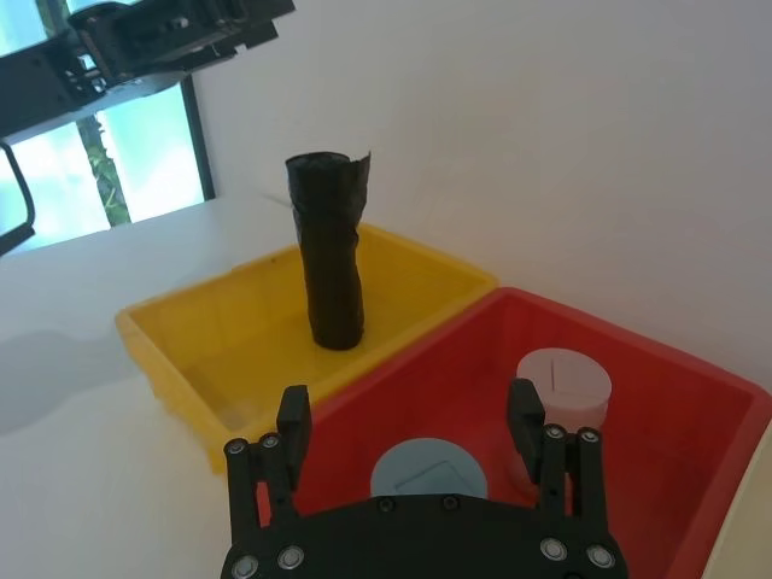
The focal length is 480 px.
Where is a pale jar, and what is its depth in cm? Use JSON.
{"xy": [561, 384], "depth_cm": 25.6}
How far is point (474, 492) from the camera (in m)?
0.198
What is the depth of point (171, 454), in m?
0.323
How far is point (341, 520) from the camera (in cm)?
10.7
